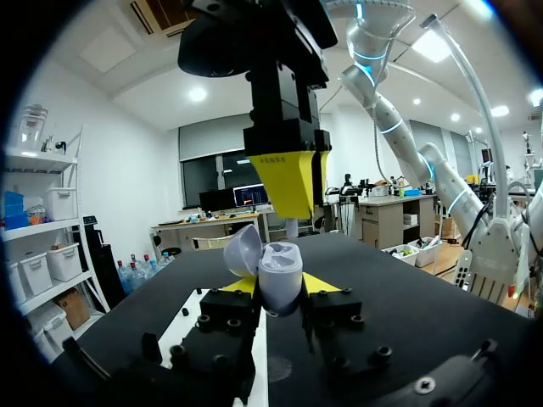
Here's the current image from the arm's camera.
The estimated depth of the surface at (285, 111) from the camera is 6.4 cm.
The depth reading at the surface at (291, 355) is 15.8 cm.
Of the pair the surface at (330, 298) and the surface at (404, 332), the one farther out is the surface at (404, 332).
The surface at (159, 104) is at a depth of 181.1 cm.
